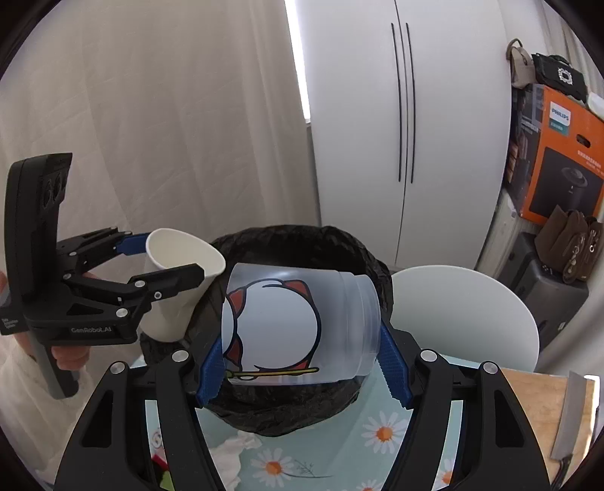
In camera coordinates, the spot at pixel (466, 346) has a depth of 31.9 centimeters.
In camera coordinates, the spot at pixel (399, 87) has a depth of 76.2 centimeters.
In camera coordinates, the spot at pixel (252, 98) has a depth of 71.4 centimeters.
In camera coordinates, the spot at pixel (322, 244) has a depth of 29.5 centimeters.
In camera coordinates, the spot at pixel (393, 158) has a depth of 99.9 centimeters.
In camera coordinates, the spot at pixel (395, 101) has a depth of 81.5 centimeters.
